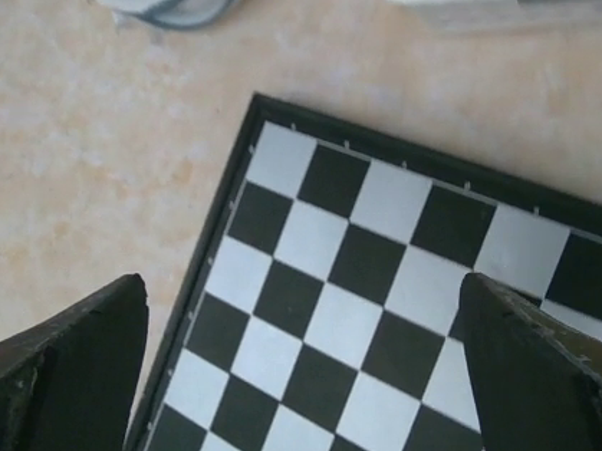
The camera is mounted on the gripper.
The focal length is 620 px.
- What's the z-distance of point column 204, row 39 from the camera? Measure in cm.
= 41.8
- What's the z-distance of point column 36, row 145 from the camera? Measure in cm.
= 47.7
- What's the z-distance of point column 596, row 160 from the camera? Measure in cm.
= 30.6
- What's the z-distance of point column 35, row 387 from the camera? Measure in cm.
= 9.1
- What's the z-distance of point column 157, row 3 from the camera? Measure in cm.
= 39.2
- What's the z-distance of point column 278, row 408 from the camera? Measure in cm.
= 34.8
